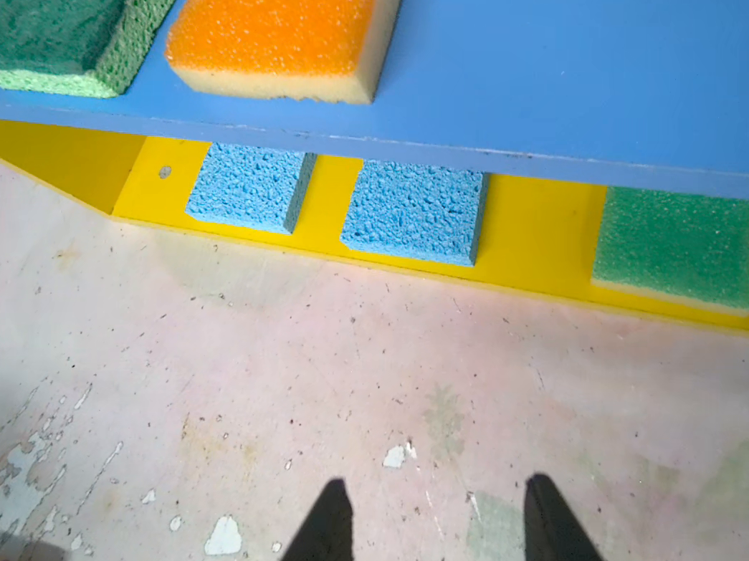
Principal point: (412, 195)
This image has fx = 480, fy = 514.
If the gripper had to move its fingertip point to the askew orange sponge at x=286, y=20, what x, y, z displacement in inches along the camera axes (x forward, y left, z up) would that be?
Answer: (2.1, 1.7, 4.3)
